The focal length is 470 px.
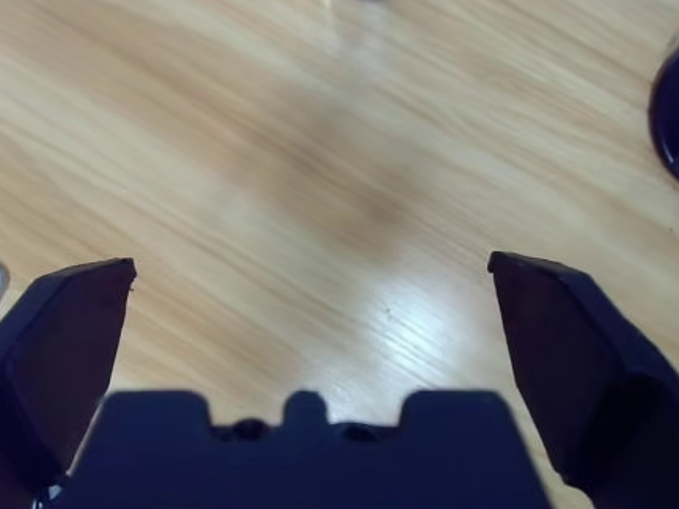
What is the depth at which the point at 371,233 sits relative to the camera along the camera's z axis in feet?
1.028

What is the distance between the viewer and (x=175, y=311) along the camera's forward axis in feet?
1.044

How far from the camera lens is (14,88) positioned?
32.2 cm

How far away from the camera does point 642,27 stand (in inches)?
12.05

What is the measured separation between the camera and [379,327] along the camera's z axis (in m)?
0.313

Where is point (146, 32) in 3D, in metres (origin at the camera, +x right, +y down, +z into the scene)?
(-0.131, -0.151, 0.319)

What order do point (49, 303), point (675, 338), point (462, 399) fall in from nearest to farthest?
point (462, 399) < point (49, 303) < point (675, 338)

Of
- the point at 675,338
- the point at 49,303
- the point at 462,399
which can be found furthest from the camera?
the point at 675,338

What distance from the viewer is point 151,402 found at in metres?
0.059

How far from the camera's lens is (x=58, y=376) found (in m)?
0.085

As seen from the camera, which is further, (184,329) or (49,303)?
(184,329)

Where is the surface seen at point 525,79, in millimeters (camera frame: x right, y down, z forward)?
(116, -109, 309)

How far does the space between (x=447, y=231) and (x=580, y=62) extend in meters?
0.131

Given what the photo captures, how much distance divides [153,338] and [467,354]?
0.216 metres

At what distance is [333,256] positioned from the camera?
314mm

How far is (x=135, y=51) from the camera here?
0.319m

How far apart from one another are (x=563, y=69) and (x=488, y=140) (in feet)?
0.201

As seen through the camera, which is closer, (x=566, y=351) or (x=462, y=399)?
(x=462, y=399)

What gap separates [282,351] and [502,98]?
21.7 centimetres

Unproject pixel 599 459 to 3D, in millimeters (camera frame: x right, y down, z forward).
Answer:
(47, 37, 85)

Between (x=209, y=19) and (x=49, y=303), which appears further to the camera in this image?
(x=209, y=19)

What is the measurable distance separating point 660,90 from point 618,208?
0.237ft
